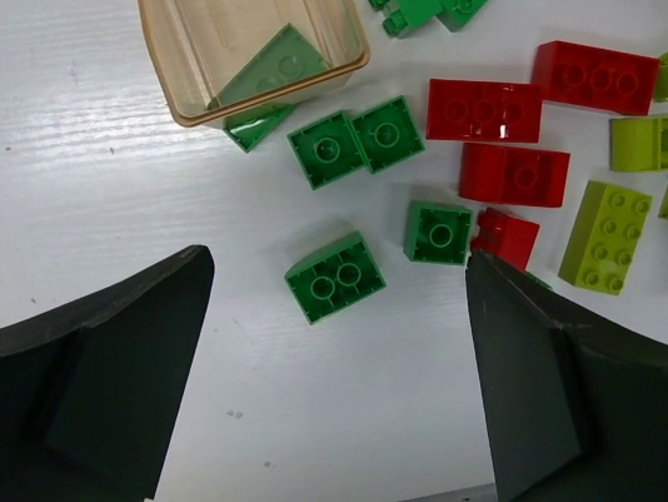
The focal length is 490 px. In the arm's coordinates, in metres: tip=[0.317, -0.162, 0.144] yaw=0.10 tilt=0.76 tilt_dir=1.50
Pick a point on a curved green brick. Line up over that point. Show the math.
Curved green brick: at (666, 142)
Spot straight below the gripper: (303, 204)
Error right in the image ≈ 0.209 m
Error up in the image ≈ 0.037 m
Image right, in the arm's axes = (cos(yaw), sin(yaw)) = (cos(0.10), sin(0.10)) = (0.995, 0.100)
Image up, in the arm's axes = (-sin(yaw), cos(yaw)) = (-0.100, 0.995)
Move = error right × image right + error up × image up = 0.209 × (0.995, 0.100) + 0.037 × (-0.100, 0.995) = (0.204, 0.058) m
New position = tip + move = (0.317, -0.162) + (0.204, 0.058) = (0.521, -0.104) m
Distance to move = √(0.204² + 0.058²) = 0.212 m
Lined up already (within 0.02 m)? 0.212 ≥ 0.02, so no
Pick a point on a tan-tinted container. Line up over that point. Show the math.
Tan-tinted container: at (252, 23)
Spot straight below the gripper: (303, 204)
Error right in the image ≈ -0.027 m
Error up in the image ≈ 0.097 m
Image right, in the arm's axes = (cos(yaw), sin(yaw)) = (cos(0.10), sin(0.10)) = (0.995, 0.100)
Image up, in the arm's axes = (-sin(yaw), cos(yaw)) = (-0.100, 0.995)
Move = error right × image right + error up × image up = -0.027 × (0.995, 0.100) + 0.097 × (-0.100, 0.995) = (-0.037, 0.094) m
New position = tip + move = (0.317, -0.162) + (-0.037, 0.094) = (0.280, -0.068) m
Distance to move = √((-0.037)² + 0.094²) = 0.101 m
Lined up already (within 0.02 m)? 0.101 ≥ 0.02, so no
